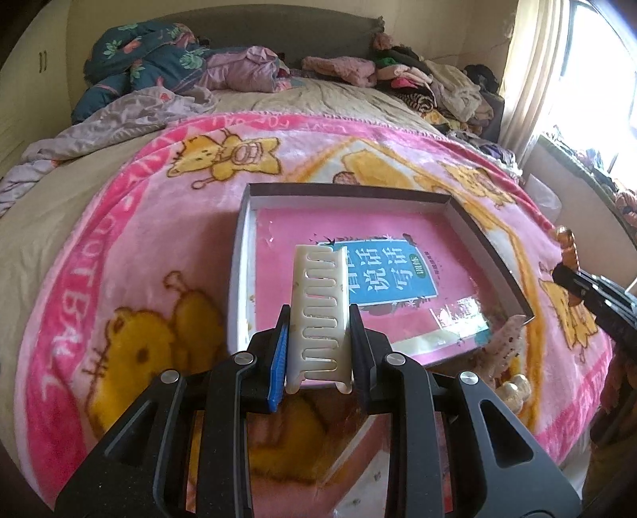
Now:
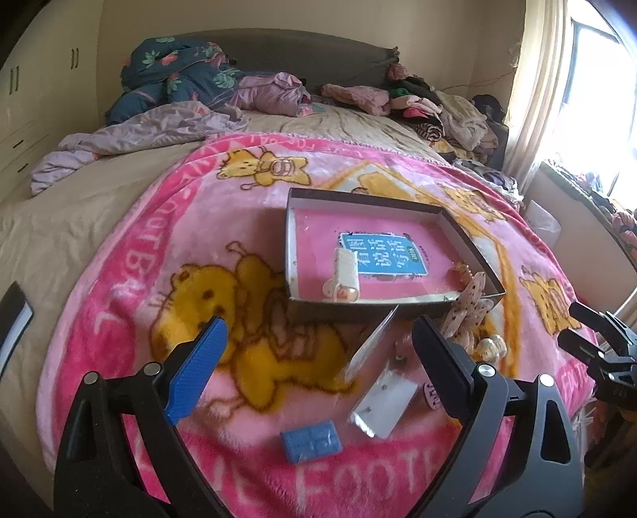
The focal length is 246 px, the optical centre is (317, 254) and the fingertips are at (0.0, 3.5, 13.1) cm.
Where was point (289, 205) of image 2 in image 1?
[247, 208]
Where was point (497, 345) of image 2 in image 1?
[521, 390]
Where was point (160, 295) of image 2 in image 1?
[95, 354]
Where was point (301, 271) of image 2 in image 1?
[262, 311]
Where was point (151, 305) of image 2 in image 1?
[85, 371]
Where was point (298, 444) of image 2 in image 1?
out of view
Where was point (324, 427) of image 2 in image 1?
out of view
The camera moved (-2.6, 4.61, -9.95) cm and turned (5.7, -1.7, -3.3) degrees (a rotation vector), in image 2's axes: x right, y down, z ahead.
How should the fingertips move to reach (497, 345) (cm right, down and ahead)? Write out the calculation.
Same point in image 1: (521, 390)
Lens distortion: too large to triangulate
Estimated depth ≈ 23.0 cm
Right of the camera ≈ 22.4 cm
Down from the camera ≈ 11.4 cm
Offset = (right, down, depth) - fingertips = (22.4, 11.4, 23.0) - (0.0, 3.5, 13.1) = (22.4, 7.9, 9.9) cm
Between the fingers? no
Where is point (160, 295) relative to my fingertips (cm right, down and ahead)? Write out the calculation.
Same point in image 1: (95, 354)
Lens distortion: too large to triangulate
Estimated depth ≈ 23.6 cm
Right of the camera ≈ -17.9 cm
Down from the camera ≈ 4.8 cm
Offset = (right, down, depth) - fingertips = (-17.9, 4.8, 23.6) - (0.0, 3.5, 13.1) = (-17.9, 1.3, 10.5) cm
Between the fingers? no
